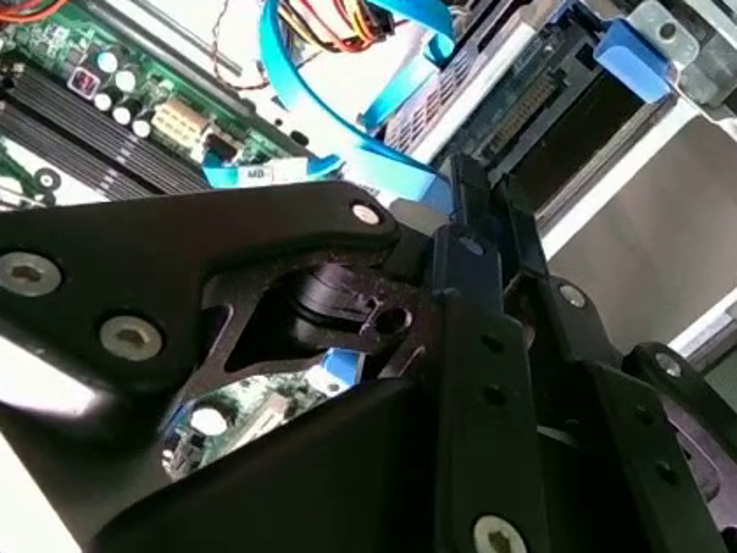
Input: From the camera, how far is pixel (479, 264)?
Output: approx. 11.4 cm
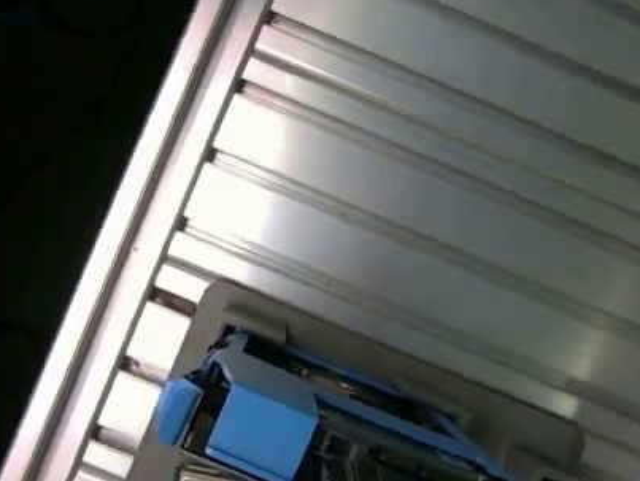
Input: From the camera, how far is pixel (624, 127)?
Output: approx. 34.3 cm
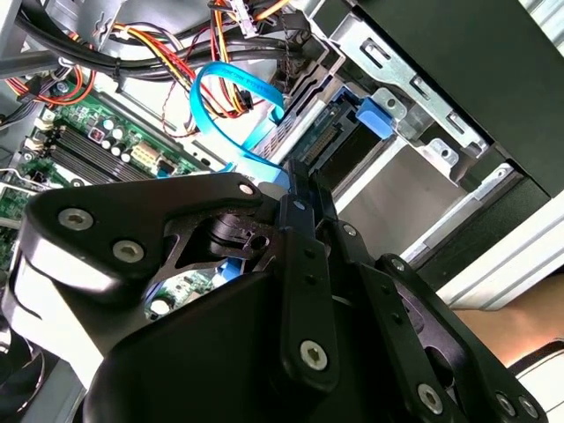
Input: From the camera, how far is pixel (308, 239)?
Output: approx. 10.1 cm
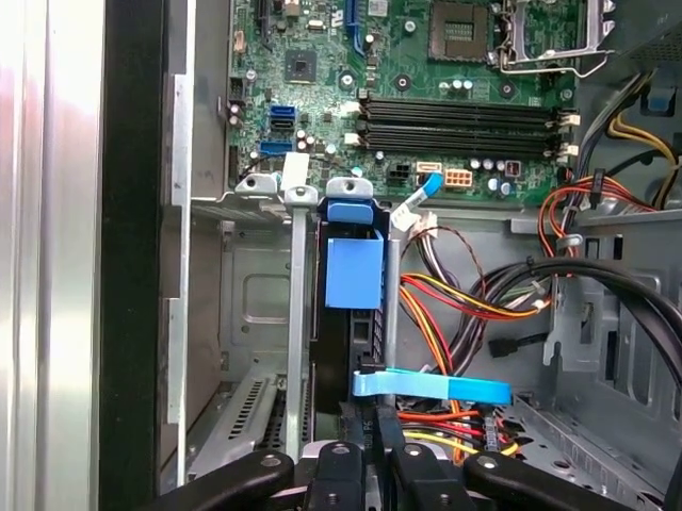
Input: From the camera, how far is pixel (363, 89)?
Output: approx. 28.5 cm
